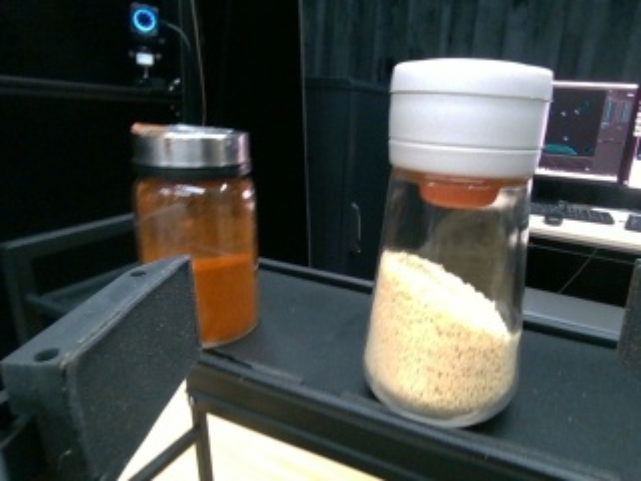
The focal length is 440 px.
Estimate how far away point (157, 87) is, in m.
1.240
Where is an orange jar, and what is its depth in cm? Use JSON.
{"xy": [195, 197], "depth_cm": 20.8}
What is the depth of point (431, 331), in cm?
17.5
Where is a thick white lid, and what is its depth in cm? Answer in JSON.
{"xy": [469, 103], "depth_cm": 15.4}
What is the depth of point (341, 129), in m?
1.503
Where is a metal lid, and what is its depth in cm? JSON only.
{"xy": [179, 145], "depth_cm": 20.0}
